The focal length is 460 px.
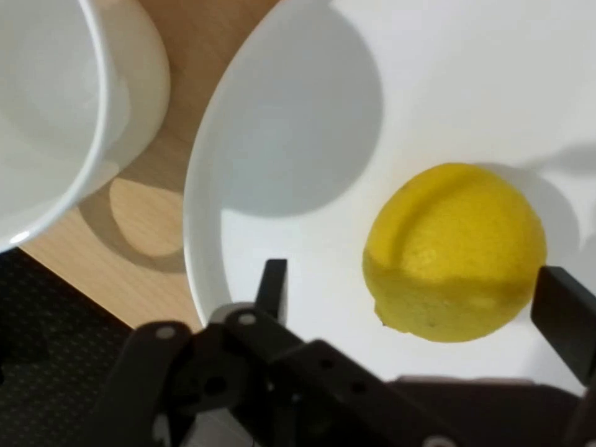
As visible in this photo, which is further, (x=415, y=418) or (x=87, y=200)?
(x=87, y=200)

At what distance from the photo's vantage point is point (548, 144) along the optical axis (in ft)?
0.665

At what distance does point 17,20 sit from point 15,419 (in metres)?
1.180

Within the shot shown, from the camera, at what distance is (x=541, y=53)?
0.190 meters

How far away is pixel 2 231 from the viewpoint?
122 millimetres

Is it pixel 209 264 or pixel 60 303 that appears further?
pixel 60 303

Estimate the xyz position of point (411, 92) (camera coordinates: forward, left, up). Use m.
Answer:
(0.195, -0.050, 0.057)

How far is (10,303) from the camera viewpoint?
101.1 centimetres

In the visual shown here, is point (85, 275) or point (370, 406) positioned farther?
point (85, 275)

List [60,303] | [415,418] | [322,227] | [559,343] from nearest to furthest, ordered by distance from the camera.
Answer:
[415,418] → [559,343] → [322,227] → [60,303]

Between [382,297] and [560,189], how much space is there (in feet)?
0.354

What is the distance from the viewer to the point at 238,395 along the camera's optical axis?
0.377ft

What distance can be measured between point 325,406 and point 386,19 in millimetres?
159

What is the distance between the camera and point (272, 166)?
20.2cm

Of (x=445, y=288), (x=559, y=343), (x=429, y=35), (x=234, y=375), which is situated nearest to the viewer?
(x=234, y=375)

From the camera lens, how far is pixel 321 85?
0.632 feet

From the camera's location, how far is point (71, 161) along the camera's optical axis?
0.628ft

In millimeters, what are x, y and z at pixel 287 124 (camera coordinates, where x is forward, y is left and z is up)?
(197, 4, 43)

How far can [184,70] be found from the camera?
0.196 meters

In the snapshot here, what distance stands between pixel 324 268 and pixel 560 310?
0.106 metres

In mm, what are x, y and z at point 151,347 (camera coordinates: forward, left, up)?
(103, 32, -27)

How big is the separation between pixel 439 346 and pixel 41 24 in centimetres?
22.8

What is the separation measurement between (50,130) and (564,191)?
9.09 inches
